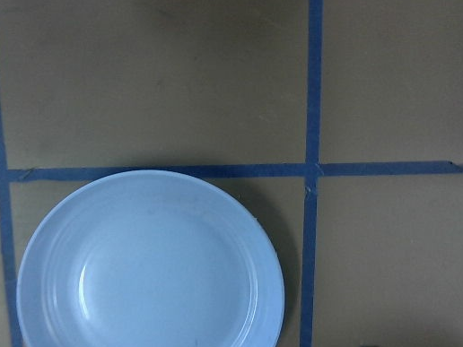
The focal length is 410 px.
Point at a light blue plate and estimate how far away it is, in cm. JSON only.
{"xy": [151, 293], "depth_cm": 32.9}
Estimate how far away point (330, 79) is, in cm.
30.4
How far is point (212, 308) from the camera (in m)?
0.330
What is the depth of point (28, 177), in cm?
31.9
